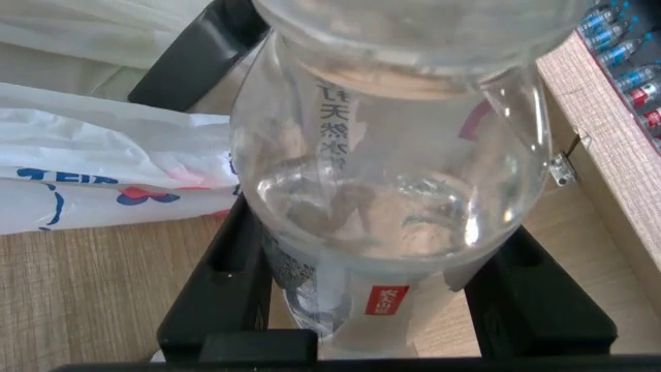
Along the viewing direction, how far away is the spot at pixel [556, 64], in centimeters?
It's about 21.2 cm away.

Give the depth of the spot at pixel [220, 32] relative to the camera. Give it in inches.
Around 8.0 in.

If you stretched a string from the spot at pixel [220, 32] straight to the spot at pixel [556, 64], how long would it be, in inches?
Straight line: 8.4 in.

